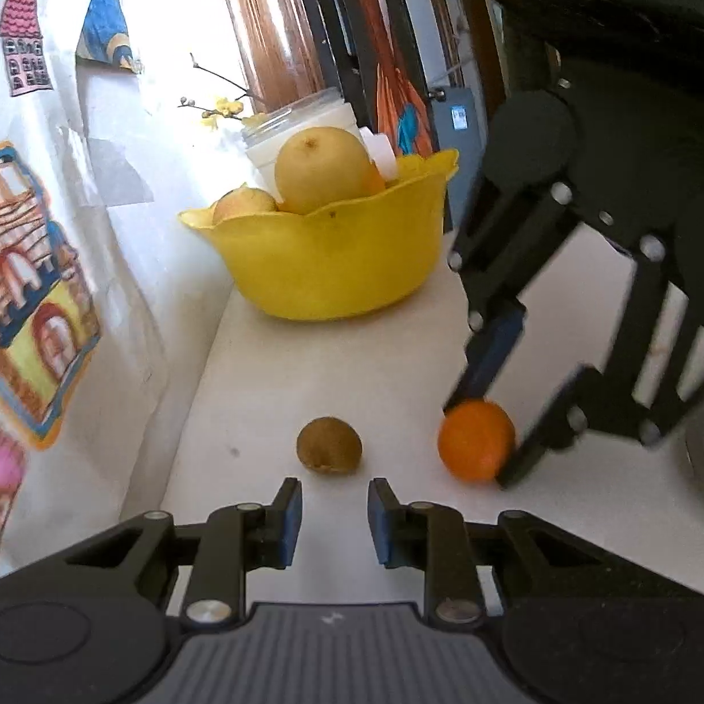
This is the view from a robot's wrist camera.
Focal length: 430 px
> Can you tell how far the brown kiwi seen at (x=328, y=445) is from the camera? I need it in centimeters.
17.8 centimeters
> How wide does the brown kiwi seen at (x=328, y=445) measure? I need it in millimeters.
29 millimeters
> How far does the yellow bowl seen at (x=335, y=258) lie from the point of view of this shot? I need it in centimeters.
25.2 centimeters
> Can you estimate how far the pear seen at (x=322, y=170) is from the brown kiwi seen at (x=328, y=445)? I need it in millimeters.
141 millimeters
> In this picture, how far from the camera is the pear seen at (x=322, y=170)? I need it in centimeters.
20.4 centimeters
